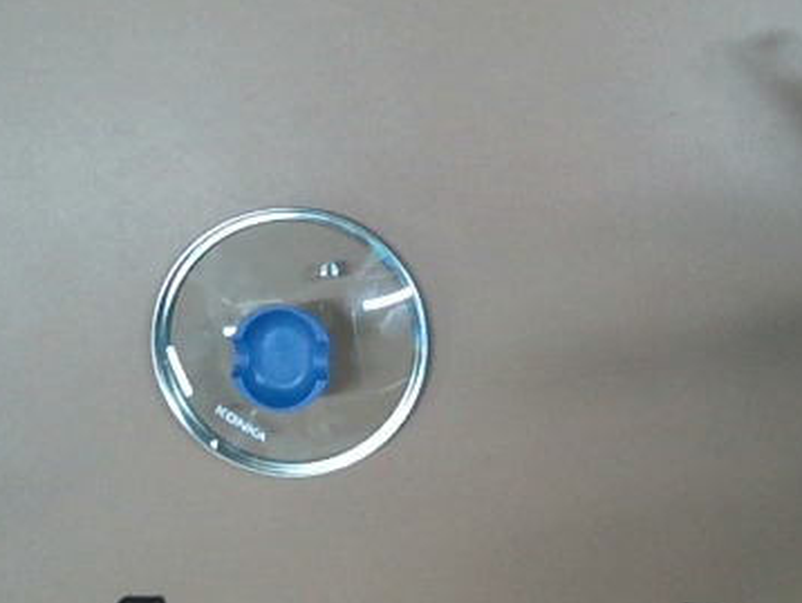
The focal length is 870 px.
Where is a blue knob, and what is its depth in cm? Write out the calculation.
Location: (281, 344)
Edges: (280, 308), (280, 409)
Size in pixels = 409 − 308 = 101 px
Actual size ≈ 5.9 cm
Depth = focal length × actual size / size in pixels = 870 × 5.9 / 101 = 50.8 cm
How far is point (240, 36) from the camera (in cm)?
53.0
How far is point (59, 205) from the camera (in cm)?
53.4
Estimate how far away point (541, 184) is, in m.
0.556
